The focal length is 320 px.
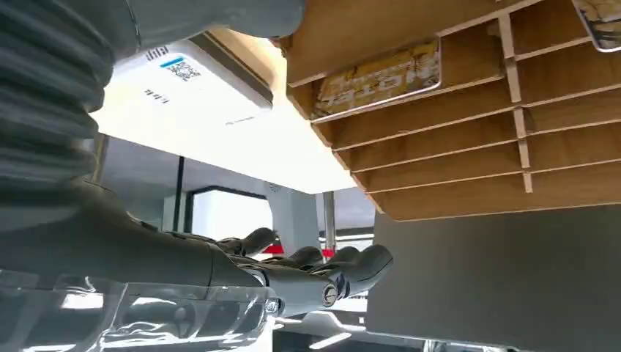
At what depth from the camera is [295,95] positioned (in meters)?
0.171

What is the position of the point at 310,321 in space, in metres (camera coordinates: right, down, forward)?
(-0.015, 3.043, 6.709)

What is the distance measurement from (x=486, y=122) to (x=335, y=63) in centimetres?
9.4

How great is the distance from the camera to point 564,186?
186 millimetres

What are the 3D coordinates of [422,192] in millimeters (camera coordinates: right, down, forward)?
(82, 10, 233)

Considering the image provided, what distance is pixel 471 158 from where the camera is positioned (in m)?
0.197

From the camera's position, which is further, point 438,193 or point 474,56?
point 438,193

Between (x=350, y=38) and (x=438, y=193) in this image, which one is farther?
(x=438, y=193)

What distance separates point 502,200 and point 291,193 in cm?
138.2

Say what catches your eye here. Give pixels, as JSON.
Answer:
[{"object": "yellow card", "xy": [381, 77]}]

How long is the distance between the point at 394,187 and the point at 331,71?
0.326ft

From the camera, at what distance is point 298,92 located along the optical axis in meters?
0.172

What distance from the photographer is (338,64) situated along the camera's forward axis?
0.491ft

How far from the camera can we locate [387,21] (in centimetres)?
13.9

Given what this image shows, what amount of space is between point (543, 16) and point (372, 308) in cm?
27.9

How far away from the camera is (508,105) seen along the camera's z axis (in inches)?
5.89

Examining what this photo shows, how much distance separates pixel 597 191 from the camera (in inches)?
6.96
